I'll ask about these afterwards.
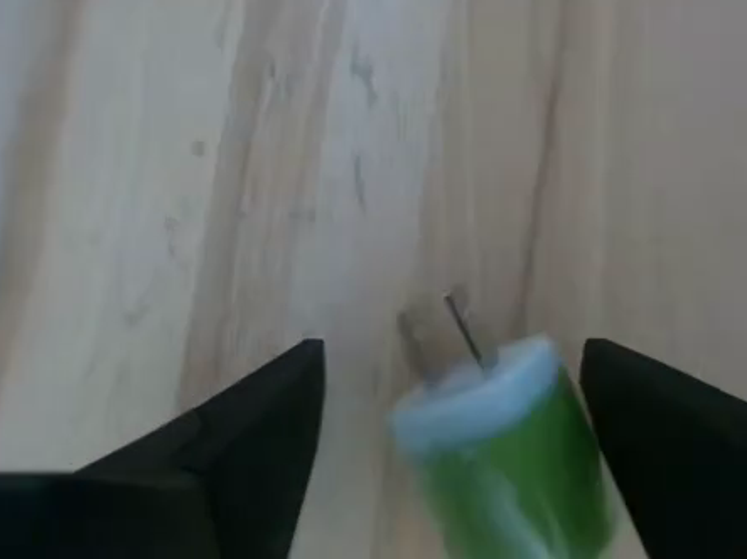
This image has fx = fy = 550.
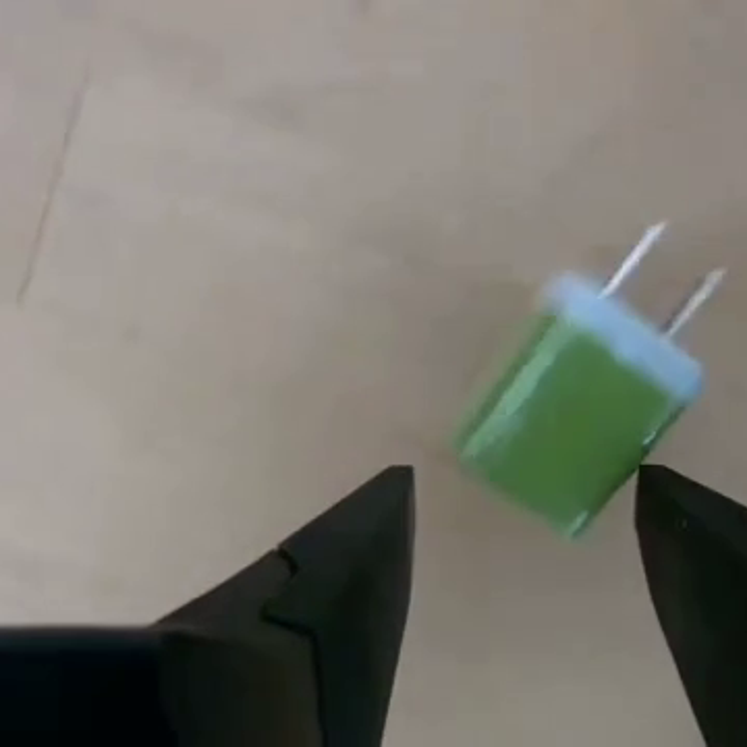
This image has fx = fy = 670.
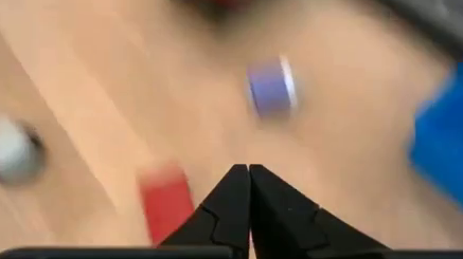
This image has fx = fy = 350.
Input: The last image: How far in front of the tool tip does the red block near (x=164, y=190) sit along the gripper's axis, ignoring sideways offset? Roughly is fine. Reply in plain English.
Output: About 11 cm.
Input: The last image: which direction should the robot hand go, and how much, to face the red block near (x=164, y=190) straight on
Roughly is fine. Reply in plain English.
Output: Roughly 4 cm to the left and 8 cm down.
